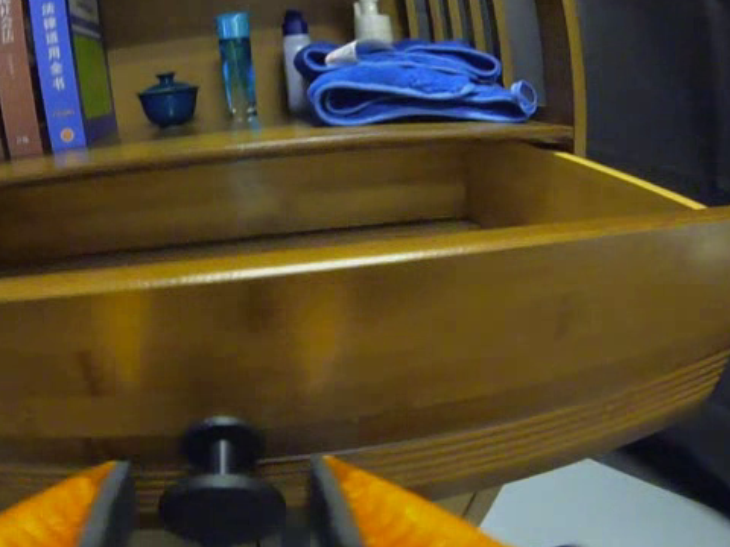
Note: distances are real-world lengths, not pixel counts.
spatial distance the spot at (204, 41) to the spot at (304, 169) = 304 millimeters.
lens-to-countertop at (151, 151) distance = 301 millimeters.
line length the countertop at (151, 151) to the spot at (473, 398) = 266 millimeters.
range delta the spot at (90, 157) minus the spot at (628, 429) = 116 millimeters.
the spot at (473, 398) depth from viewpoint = 168 millimeters.
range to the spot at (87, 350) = 126 millimeters.
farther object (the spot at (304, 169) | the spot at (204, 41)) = The spot at (204, 41).
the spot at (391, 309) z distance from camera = 145 millimeters.
